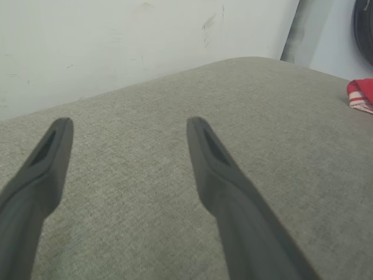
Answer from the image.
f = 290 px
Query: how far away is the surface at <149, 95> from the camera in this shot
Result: Close to 11.9 in.
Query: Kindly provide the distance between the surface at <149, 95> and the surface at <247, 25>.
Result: Approximately 22.0 in.
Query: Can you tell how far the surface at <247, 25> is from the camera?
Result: About 29.9 in from the camera.
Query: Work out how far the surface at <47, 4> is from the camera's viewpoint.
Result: Depth: 14.2 in.
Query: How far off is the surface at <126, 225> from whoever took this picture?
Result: Somewhere near 6.1 in.
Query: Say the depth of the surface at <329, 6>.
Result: The camera is 33.6 in from the surface at <329, 6>.
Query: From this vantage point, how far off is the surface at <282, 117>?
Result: Its depth is about 11.9 in.
